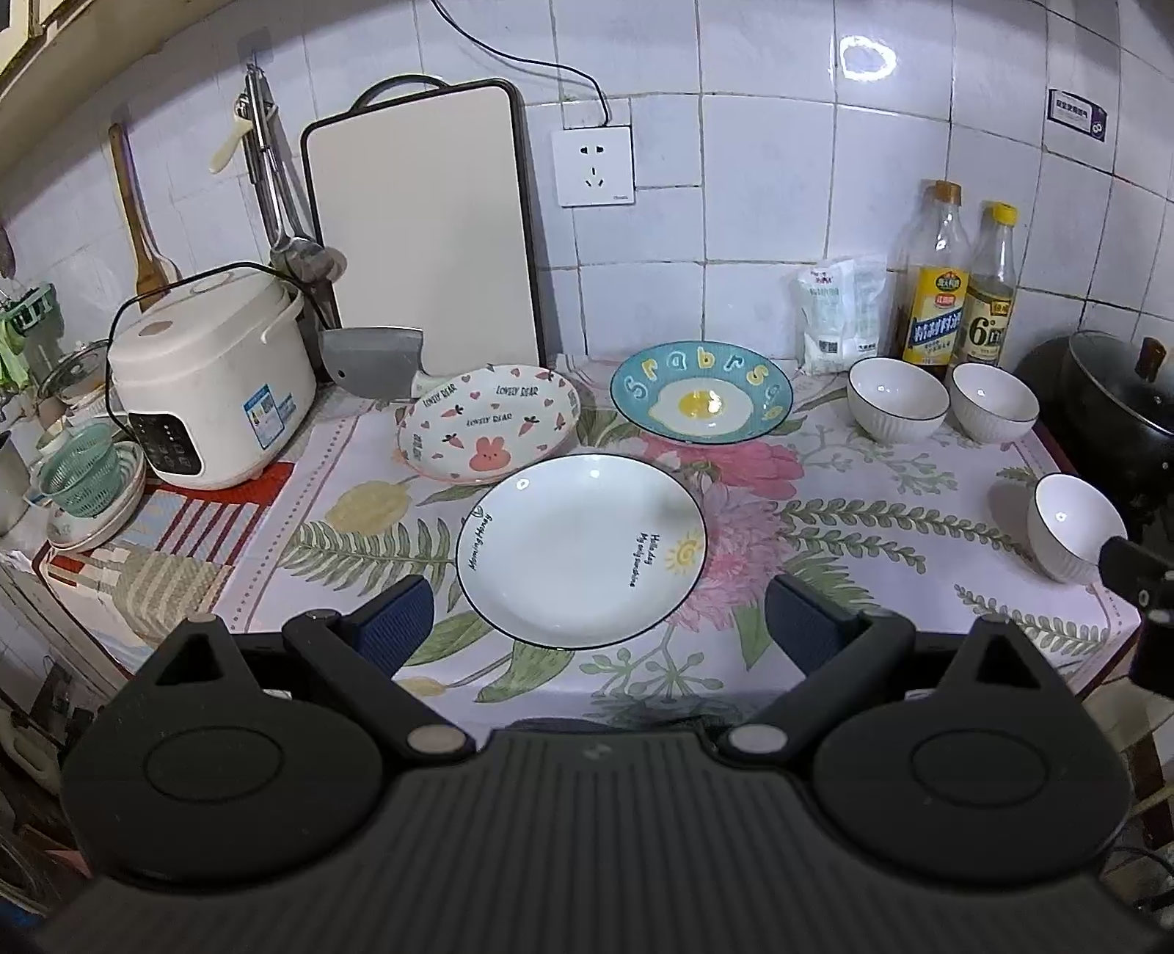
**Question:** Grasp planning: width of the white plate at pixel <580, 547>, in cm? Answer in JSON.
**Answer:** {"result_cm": 20.4}

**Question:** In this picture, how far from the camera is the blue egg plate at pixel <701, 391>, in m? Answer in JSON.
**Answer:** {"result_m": 0.628}

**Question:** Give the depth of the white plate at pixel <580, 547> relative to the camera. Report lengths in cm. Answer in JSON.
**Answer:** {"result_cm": 47.0}

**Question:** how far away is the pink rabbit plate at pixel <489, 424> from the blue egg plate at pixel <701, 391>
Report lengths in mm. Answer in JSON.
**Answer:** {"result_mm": 248}

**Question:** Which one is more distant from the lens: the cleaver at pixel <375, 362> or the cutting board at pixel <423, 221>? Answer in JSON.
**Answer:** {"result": "cleaver"}

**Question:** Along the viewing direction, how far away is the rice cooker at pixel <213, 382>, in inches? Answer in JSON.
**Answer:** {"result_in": 18.9}

